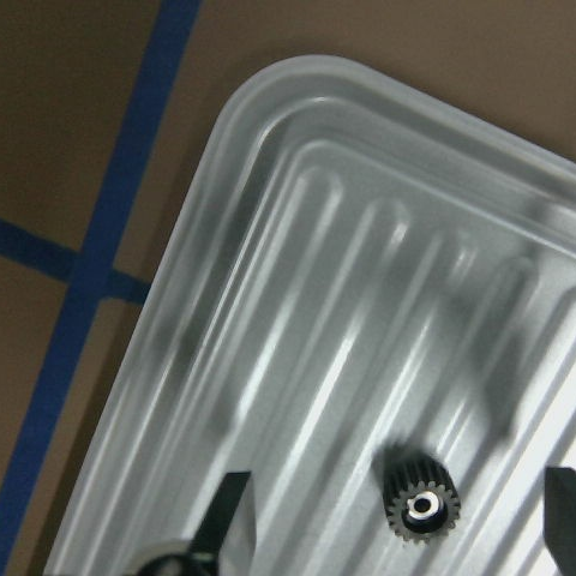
> If the frame stays fixed, which way must the picture move to put the thin black gear in the centre, right or left?
Left.
> For someone behind the camera facing the same way, is the ribbed metal tray at (389, 273) on their left-hand side?
No.
> Is the claim 'the thin black gear is not on the right side of the photo' correct?
No.
